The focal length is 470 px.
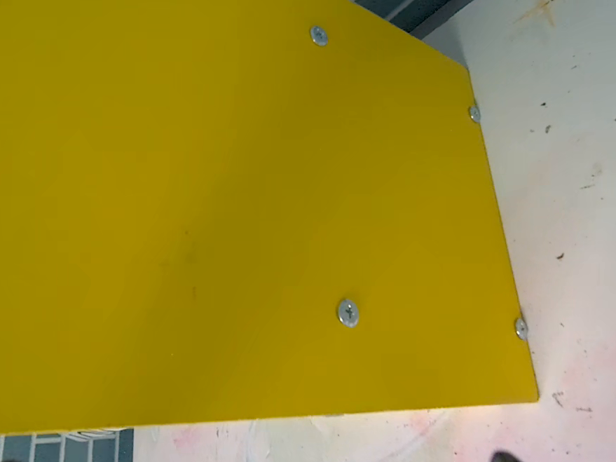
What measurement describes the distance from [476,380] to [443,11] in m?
0.263

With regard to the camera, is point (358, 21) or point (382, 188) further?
point (358, 21)

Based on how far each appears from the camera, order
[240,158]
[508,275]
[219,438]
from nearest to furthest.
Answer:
1. [240,158]
2. [508,275]
3. [219,438]

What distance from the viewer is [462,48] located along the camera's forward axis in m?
0.344

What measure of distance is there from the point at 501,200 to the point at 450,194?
0.166 ft

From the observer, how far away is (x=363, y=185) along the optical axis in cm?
22.8

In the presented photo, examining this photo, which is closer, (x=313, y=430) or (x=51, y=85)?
(x=51, y=85)

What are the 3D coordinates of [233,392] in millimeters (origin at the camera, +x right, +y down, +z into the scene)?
(-26, 50, 157)

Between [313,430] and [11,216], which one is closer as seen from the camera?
[11,216]

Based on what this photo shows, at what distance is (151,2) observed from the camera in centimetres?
17.7

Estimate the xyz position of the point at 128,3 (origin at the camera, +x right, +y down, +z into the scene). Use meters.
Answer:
(-0.069, -0.081, 0.170)

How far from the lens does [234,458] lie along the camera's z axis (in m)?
0.486

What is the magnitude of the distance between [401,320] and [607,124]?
0.155 metres

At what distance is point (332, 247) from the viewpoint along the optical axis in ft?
0.670

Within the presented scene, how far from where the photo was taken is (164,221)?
0.513 feet

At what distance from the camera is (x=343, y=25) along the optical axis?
0.255 m

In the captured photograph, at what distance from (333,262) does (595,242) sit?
0.153m

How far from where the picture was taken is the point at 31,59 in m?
0.140

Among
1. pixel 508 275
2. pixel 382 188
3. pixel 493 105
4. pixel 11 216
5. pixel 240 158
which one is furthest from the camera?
pixel 493 105

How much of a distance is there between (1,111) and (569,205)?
0.909 ft

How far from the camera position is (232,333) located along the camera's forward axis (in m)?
0.162

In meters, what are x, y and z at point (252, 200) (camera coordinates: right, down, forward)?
(-0.022, -0.011, 0.183)

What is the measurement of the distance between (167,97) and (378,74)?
13.4 centimetres
